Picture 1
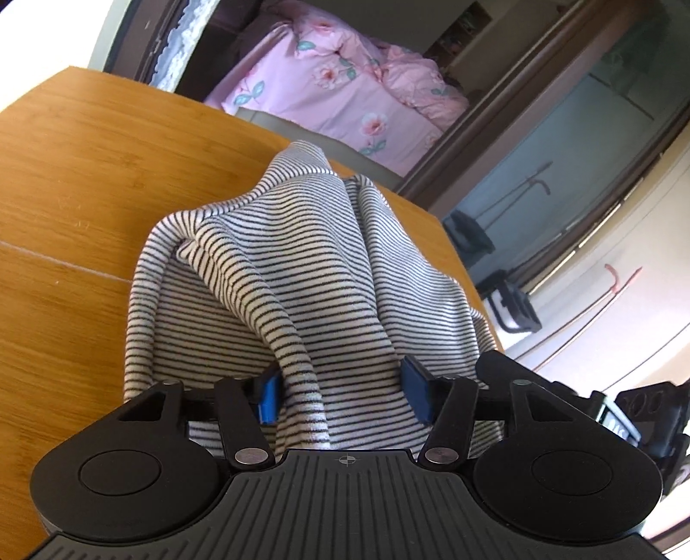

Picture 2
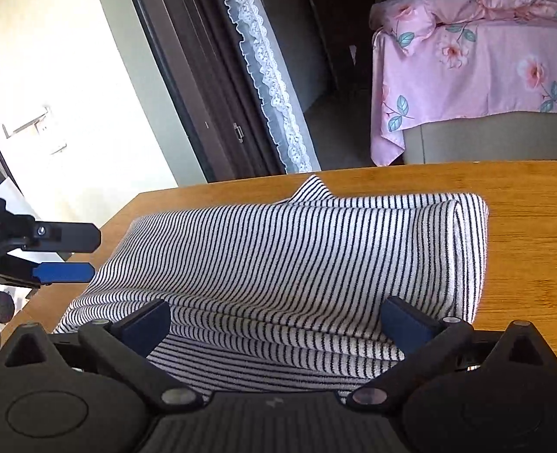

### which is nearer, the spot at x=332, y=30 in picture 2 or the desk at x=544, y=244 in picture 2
The desk at x=544, y=244 in picture 2.

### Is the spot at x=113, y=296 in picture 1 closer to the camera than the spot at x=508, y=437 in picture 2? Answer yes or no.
No.

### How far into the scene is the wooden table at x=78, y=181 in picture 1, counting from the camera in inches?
Approximately 5.7 inches.

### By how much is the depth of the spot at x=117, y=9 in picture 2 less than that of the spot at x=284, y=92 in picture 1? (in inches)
22.7 inches.

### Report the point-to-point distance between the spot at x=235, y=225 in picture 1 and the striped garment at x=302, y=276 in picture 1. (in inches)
Approximately 1.7 inches.

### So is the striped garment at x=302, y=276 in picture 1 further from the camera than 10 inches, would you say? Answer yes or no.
No.

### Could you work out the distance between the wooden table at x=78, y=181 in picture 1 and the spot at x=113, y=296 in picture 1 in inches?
Approximately 3.7 inches.

